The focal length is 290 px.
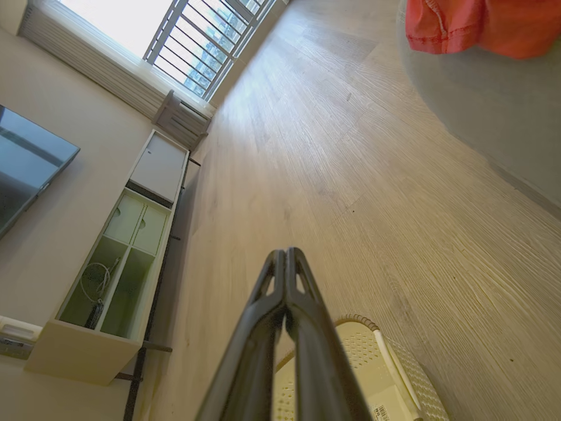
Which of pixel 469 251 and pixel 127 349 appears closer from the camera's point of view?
pixel 469 251

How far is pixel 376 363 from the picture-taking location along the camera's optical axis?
19.13 inches

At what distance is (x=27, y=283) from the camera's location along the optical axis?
4.731 feet

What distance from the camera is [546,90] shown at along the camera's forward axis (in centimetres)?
19.3

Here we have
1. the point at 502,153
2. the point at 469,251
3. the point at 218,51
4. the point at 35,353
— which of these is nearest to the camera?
the point at 502,153

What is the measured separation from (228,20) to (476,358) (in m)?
4.178

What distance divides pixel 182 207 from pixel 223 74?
6.907ft

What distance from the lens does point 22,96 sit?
2.408 m

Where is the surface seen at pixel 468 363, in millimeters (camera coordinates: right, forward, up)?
(284, 430, -233)

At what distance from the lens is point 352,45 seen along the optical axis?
1329 mm

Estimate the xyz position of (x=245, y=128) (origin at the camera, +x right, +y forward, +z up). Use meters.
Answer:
(-0.260, 2.174, 0.613)

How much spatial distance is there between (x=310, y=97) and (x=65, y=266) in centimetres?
162.5

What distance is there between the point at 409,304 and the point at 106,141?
2.939 meters

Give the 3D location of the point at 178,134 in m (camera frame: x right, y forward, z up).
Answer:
(-1.226, 3.494, 0.907)

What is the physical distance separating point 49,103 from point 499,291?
133.52 inches

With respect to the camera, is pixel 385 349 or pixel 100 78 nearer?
pixel 385 349

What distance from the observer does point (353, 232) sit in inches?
29.87

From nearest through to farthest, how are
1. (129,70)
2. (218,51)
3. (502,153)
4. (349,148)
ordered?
(502,153), (349,148), (129,70), (218,51)

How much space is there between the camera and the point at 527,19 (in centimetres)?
17.1

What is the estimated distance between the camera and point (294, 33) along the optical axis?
2.364 metres

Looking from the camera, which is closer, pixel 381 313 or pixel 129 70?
pixel 381 313

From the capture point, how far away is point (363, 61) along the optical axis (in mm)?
1169

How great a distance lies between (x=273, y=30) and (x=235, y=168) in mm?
2135
